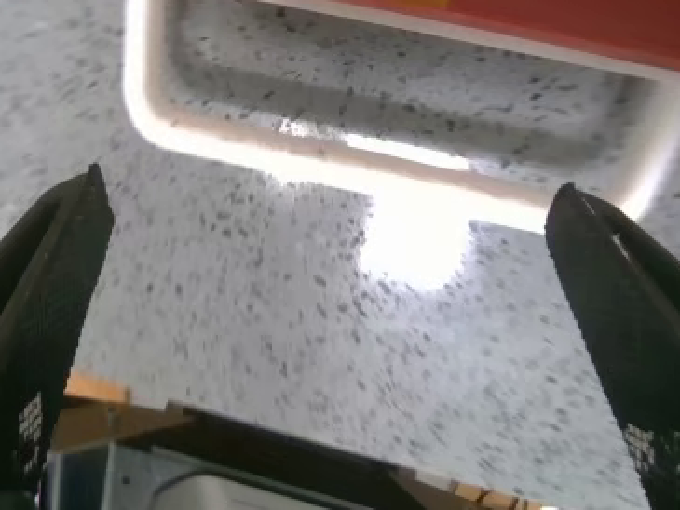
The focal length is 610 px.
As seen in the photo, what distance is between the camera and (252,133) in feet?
0.58

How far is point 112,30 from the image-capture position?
0.19 meters

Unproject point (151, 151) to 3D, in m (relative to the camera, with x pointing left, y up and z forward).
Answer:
(0.068, 0.037, 0.211)

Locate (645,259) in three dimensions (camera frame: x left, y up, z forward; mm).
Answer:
(-49, -1, 103)

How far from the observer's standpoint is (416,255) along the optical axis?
0.22 meters

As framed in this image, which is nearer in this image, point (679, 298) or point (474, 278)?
point (679, 298)

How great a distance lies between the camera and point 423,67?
0.623ft

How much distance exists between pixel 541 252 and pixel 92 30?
17.0cm

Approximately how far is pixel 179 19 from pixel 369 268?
10.8 cm

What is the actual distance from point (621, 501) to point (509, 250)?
0.408 ft

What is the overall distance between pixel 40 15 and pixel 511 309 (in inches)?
7.64

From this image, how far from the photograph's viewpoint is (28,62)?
20.0cm

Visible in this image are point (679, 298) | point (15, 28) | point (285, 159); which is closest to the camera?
point (679, 298)

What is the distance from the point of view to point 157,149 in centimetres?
21.0

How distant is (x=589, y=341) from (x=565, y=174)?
0.10 meters

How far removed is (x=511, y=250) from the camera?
8.47 inches

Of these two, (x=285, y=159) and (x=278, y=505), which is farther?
(x=278, y=505)

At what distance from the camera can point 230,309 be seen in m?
0.24

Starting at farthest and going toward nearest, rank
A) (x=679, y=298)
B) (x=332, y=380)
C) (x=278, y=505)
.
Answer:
(x=278, y=505), (x=332, y=380), (x=679, y=298)

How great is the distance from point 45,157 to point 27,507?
0.18 meters

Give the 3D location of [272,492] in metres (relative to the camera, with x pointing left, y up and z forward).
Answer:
(0.038, -0.133, 0.343)

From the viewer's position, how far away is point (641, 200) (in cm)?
16.7

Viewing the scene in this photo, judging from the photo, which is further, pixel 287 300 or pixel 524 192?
pixel 287 300
